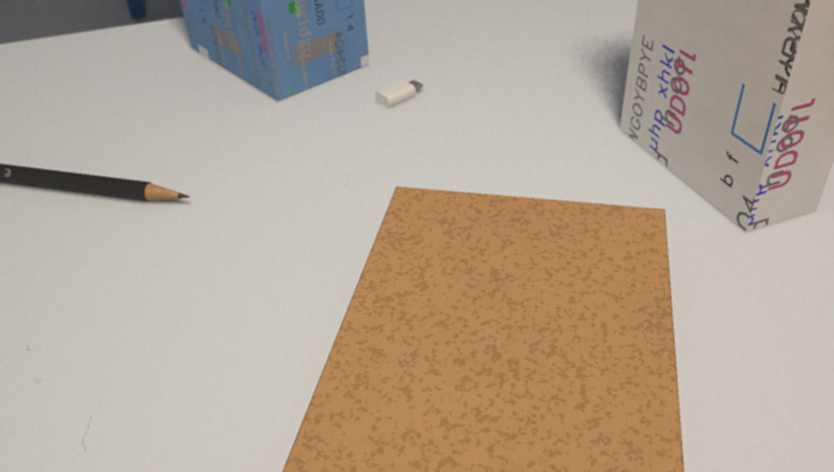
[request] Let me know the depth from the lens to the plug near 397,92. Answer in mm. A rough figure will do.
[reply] 400 mm
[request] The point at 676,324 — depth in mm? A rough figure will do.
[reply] 270 mm
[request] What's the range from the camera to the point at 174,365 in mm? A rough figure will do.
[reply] 264 mm
